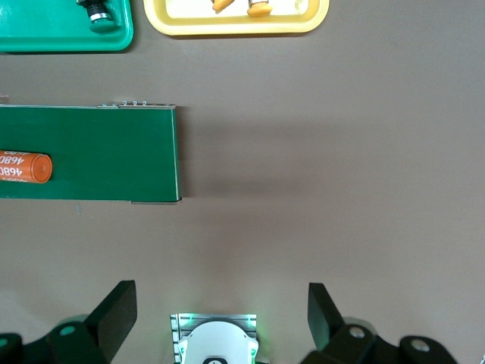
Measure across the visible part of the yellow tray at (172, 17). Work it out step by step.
Physical size ≈ 25.5 cm
Edges: (148, 17), (323, 17)
Size in the image = 323 − 148 = 175 px
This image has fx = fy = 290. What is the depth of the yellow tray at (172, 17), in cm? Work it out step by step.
Distance = focal length × physical size ÷ size in the image = 290 × 25.5 ÷ 175 = 42.3 cm
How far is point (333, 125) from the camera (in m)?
0.503
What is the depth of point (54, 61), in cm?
46.6
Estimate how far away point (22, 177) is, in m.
0.432
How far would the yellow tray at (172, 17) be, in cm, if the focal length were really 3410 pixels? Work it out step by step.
Distance = focal length × physical size ÷ size in the image = 3410 × 25.5 ÷ 175 = 496.9 cm
